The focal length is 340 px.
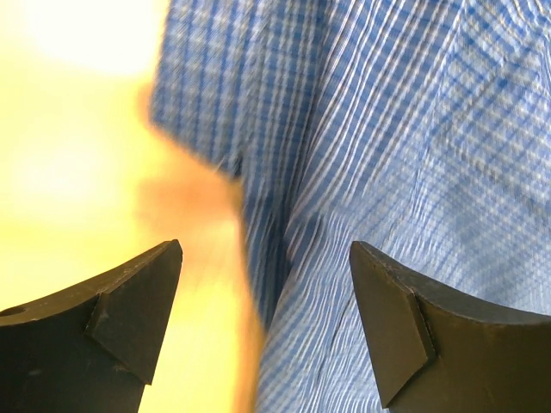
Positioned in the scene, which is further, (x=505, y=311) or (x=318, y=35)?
(x=318, y=35)

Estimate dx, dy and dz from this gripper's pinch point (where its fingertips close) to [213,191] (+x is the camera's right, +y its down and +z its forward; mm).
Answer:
(-27, -26, 23)

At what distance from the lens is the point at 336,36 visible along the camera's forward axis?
0.473 feet

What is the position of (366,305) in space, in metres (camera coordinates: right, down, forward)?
(0.034, 0.036, 0.129)

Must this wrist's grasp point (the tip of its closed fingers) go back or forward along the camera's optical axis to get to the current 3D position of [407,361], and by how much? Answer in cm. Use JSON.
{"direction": "back", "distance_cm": 6.1}

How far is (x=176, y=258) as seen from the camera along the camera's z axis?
0.148m

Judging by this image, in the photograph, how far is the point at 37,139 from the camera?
14.6 centimetres

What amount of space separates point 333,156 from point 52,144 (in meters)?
0.127

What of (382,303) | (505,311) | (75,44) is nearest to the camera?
(505,311)

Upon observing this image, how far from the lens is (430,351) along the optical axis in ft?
0.246

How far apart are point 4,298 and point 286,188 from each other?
0.150 metres

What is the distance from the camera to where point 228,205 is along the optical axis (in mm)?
177

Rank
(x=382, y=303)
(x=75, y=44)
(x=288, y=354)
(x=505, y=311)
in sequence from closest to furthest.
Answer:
(x=505, y=311) → (x=382, y=303) → (x=75, y=44) → (x=288, y=354)

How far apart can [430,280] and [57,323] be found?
0.094m

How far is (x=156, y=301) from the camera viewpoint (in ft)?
0.404

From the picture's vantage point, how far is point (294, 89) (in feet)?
0.512

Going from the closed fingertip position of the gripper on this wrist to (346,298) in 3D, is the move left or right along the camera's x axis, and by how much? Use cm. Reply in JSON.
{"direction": "right", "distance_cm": 4.7}

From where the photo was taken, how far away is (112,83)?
0.146 meters

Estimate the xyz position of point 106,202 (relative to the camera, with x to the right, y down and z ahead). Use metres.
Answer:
(-0.083, -0.004, 0.162)

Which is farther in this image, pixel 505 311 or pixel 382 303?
pixel 382 303

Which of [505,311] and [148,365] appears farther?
[148,365]

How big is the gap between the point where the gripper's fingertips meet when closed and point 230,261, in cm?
4.5

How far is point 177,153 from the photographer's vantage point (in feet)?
0.533

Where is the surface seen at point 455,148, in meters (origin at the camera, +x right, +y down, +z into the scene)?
(0.103, -0.037, 0.195)

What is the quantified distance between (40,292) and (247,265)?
106 mm

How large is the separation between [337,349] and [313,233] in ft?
0.286

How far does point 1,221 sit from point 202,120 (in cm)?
10.4
